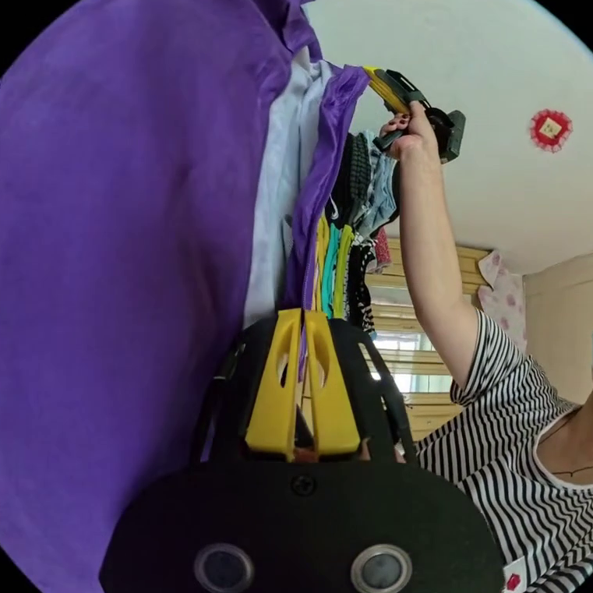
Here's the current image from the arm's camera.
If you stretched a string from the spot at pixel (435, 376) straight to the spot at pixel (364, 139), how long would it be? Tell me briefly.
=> Roughly 2314 mm in a straight line.
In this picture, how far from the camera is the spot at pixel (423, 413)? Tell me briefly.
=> Looks like 1865 mm.
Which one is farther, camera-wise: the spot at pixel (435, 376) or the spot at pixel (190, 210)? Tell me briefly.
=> Looks like the spot at pixel (435, 376).
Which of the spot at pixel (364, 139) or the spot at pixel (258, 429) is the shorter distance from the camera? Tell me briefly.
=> The closer one is the spot at pixel (258, 429).
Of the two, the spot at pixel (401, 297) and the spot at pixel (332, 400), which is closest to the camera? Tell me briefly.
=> The closer one is the spot at pixel (332, 400).
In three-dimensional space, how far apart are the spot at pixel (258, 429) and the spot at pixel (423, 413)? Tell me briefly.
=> Estimated: 2553 mm.
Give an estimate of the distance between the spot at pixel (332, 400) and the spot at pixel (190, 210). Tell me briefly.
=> Close to 123 mm.
